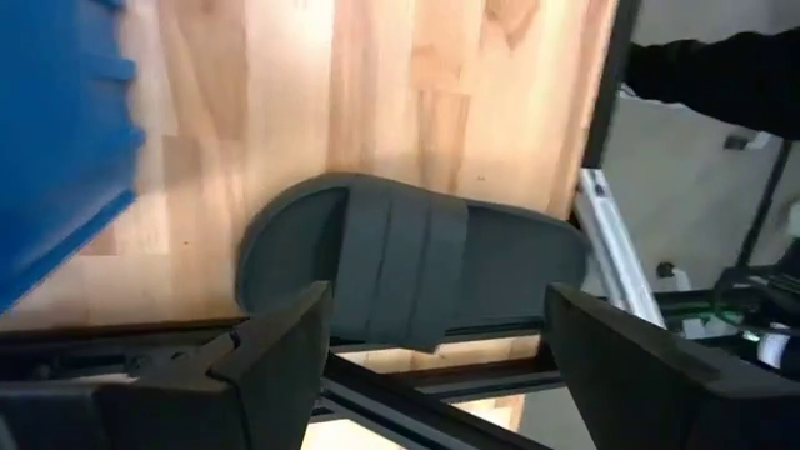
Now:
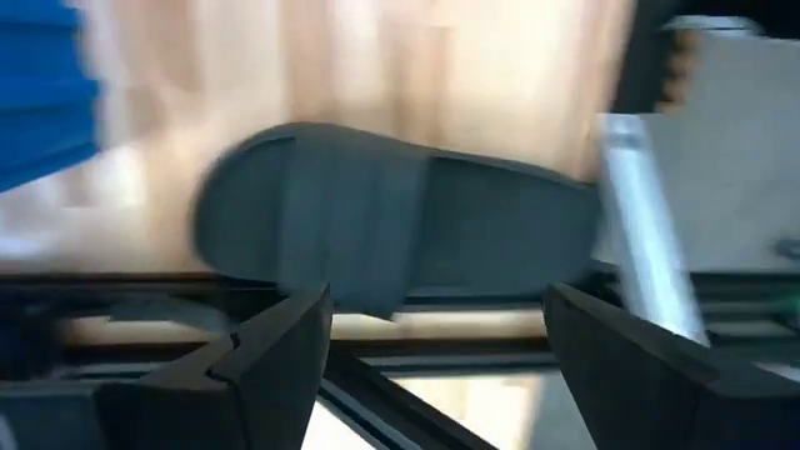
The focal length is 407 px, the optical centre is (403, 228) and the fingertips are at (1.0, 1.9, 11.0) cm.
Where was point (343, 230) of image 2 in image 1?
[396, 272]
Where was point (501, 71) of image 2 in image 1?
[508, 134]
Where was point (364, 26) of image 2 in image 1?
[398, 91]
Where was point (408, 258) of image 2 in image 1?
[450, 295]
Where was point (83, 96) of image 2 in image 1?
[128, 145]
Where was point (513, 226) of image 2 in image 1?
[524, 266]
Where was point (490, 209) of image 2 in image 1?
[507, 252]
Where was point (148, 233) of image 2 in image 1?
[178, 280]
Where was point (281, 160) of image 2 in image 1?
[329, 207]
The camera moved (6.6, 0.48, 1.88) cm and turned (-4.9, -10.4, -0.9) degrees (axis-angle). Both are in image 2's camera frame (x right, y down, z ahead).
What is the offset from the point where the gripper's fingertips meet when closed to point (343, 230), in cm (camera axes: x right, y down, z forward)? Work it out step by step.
Same point in image 1: (396, 272)
Lens distortion: small
With the camera's turn undone = (396, 272) rotated by (4.9, 10.4, 0.9) degrees = (470, 238)
Parallax in x = 470 − 343 = 127 px
Pixels from centre = 470 − 403 = 67 px
Depth = (focal length × move right − pixels from centre × move ahead) / parallax = (407 × 6.6 − 67 × 1.88) / 127 = (2686.2 − 125.96) / 127 = 2560.24 / 127 = 20.2 cm
Right of the camera = (x − centre x) × depth / focal length = (343 − 403) × 20.2 / 407 = -3.0 cm
Down from the camera = (y − centre y) × depth / focal length = (230 − 228) × 20.2 / 407 = 0.1 cm
From the fingertips = (right, down, depth) − fingertips = (-3.0, 0.1, 20.2) − (1.0, 1.9, 11.0) = (-4.0, -1.8, 9.2) cm
Between the fingers? no
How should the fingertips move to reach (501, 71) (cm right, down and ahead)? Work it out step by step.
Same point in image 1: (508, 134)
Lens distortion: small
With the camera's turn undone = (508, 134) rotated by (4.9, 10.4, 0.9) degrees = (597, 91)
Parallax in x = 597 − 501 = 96 px
Pixels from centre = 597 − 403 = 194 px
Depth = (focal length × move right − pixels from centre × move ahead) / parallax = (407 × 6.6 − 194 × 1.88) / 96 = (2686.2 − 364.72) / 96 = 2321.48 / 96 = 24.2 cm
Right of the camera = (x − centre x) × depth / focal length = (501 − 403) × 24.2 / 407 = 5.8 cm
Down from the camera = (y − centre y) × depth / focal length = (71 − 228) × 24.2 / 407 = -9.3 cm
From the fingertips = (right, down, depth) − fingertips = (5.8, -9.3, 24.2) − (1.0, 1.9, 11.0) = (4.8, -11.2, 13.2) cm
Between the fingers? no
